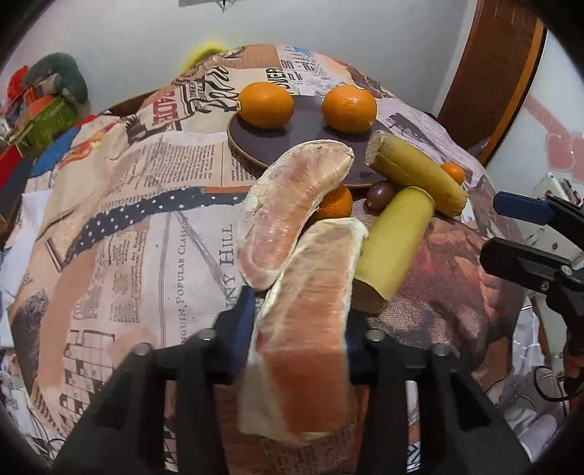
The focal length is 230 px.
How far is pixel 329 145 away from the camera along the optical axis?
13.3 centimetres

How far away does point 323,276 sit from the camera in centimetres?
9.9

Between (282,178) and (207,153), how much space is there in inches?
4.26

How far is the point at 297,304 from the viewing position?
95 mm

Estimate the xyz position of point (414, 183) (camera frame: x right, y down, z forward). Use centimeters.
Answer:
(9.5, -4.0, 15.4)

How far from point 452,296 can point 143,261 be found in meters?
0.209

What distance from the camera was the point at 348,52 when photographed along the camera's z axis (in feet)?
3.852

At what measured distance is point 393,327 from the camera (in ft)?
0.373

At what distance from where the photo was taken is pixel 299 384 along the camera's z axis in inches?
2.83

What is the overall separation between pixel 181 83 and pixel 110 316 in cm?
58.2

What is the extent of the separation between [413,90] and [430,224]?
7.128ft

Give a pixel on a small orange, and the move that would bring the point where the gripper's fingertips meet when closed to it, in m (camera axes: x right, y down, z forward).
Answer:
(338, 202), offset (0.029, -0.056, 0.010)

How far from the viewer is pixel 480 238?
0.541 ft

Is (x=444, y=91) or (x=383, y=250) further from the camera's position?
(x=444, y=91)

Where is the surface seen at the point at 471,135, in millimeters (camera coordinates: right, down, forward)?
(1671, -941, 1439)

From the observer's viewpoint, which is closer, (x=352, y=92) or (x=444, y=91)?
(x=352, y=92)

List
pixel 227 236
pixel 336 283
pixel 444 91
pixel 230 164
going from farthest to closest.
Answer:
pixel 444 91 → pixel 230 164 → pixel 227 236 → pixel 336 283

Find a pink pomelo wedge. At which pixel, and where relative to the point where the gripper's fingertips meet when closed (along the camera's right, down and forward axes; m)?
(310,278), offset (0.009, -0.015, -0.029)

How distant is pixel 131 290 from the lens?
111 mm
